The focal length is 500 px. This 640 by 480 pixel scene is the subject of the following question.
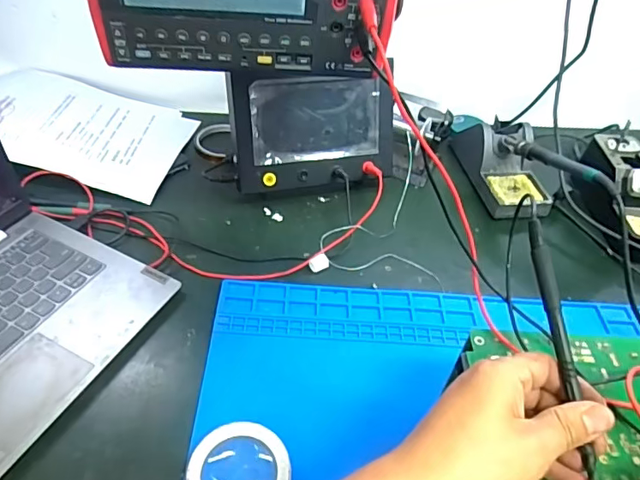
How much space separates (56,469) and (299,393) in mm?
205

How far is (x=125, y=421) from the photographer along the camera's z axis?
42.6cm

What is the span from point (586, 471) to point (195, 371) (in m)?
0.326

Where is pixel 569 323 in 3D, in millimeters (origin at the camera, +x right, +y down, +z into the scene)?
(281, 94, 567)

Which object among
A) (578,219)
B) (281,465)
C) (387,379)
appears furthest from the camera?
(578,219)

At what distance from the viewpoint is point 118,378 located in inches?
17.85

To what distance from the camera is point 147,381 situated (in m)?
0.457

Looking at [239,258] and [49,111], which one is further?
[49,111]

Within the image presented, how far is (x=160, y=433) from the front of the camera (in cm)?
42.4

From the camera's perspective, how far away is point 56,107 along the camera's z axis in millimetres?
720

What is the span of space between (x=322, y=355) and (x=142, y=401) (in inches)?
6.70

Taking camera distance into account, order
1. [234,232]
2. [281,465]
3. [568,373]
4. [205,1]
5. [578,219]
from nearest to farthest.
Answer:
1. [568,373]
2. [205,1]
3. [281,465]
4. [234,232]
5. [578,219]

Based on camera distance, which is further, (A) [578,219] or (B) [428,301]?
(A) [578,219]

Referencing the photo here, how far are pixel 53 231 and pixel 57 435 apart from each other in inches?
9.66

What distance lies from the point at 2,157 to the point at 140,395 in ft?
0.995

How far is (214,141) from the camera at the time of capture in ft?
2.448

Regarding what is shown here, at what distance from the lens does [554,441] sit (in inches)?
10.56

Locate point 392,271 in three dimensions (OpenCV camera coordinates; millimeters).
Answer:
(85, 37, 589)

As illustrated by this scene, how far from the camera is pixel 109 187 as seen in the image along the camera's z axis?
2.069 ft

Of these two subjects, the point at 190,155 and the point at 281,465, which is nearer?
the point at 281,465

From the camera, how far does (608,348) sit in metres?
0.383

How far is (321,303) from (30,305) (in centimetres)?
29.3

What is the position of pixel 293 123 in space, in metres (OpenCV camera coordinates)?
(-0.033, -0.141, 0.607)
